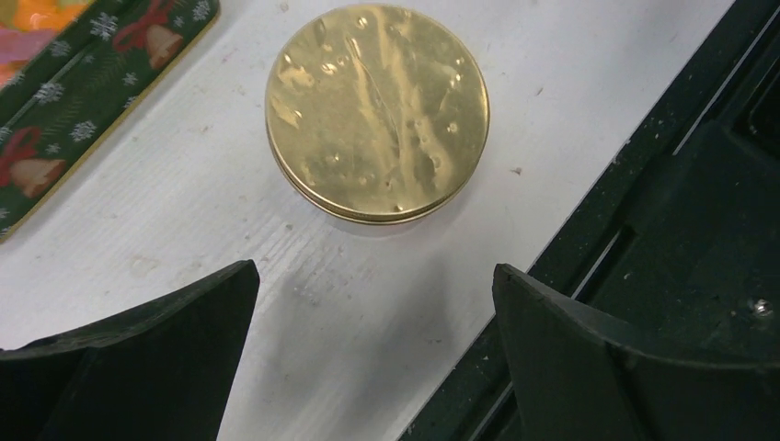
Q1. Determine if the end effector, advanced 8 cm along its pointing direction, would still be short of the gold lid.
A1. no

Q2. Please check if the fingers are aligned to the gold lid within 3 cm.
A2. no

